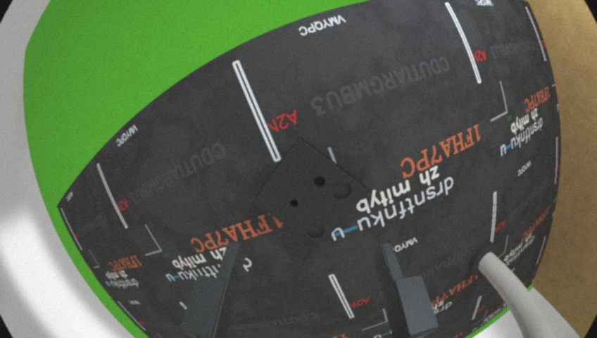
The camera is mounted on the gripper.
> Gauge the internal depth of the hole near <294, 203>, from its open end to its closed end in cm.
2.1
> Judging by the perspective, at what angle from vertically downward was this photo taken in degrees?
14
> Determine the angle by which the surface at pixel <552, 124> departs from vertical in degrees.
90
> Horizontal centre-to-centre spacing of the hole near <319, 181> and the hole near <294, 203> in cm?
4.6
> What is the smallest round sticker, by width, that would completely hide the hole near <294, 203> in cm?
1.1
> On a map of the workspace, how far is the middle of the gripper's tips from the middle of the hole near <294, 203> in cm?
2.7
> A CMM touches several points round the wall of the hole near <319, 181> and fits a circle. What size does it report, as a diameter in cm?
1.5
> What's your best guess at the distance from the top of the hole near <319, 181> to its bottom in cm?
1.9
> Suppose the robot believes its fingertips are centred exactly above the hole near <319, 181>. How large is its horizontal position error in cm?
1.9
